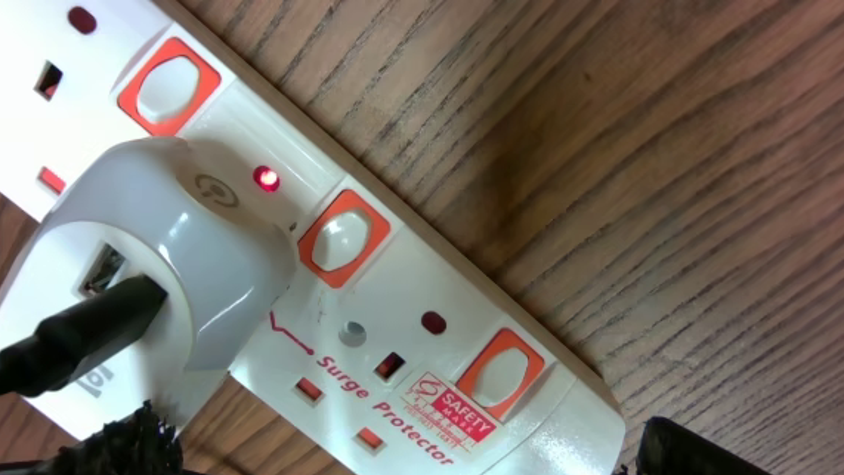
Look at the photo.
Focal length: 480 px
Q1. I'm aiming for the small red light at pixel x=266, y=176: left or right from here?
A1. left

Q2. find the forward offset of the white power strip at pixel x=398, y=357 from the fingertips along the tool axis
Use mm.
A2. about 31 mm

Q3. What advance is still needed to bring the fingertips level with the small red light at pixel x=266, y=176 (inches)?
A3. about 1.6 in

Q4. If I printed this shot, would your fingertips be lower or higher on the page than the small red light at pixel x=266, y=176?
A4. lower

